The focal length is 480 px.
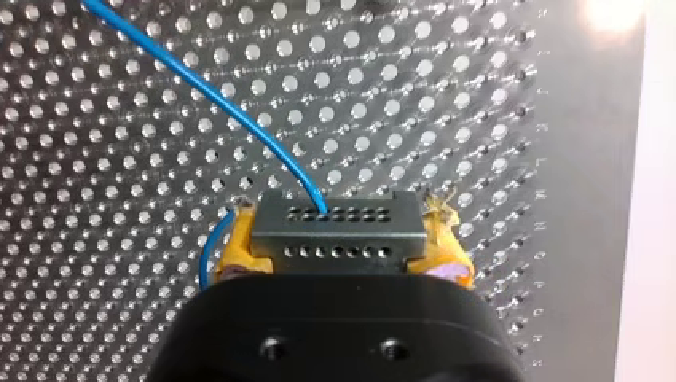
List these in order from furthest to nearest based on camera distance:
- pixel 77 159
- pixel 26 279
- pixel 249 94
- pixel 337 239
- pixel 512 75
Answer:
pixel 26 279
pixel 77 159
pixel 249 94
pixel 512 75
pixel 337 239

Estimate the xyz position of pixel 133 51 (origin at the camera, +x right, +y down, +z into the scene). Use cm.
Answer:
(-14.0, -10.3, 32.6)

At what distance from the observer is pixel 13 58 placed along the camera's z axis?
34.0cm

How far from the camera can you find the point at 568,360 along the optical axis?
1.139 ft

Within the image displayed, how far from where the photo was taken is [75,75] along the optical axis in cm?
33.7

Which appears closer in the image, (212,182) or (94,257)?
(212,182)

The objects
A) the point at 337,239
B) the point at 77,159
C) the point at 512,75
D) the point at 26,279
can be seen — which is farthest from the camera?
the point at 26,279

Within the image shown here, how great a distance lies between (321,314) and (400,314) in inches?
0.54

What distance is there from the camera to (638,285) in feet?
1.109

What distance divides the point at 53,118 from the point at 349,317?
353 millimetres

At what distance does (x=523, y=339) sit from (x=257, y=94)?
0.256m

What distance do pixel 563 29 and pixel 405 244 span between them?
221 millimetres

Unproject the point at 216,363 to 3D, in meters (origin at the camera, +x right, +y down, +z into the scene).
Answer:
(-0.019, 0.024, 0.073)

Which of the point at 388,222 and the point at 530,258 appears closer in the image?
the point at 388,222

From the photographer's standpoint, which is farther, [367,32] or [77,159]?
[77,159]

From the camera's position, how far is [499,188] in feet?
1.033

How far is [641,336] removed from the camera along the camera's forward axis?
34.9cm

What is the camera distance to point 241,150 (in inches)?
13.47

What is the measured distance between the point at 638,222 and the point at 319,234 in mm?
286

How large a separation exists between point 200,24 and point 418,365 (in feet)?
0.975

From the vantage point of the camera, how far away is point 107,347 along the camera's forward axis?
16.56 inches

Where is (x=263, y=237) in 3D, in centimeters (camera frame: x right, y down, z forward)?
(-1.9, 0.9, 12.2)

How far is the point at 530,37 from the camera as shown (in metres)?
0.282
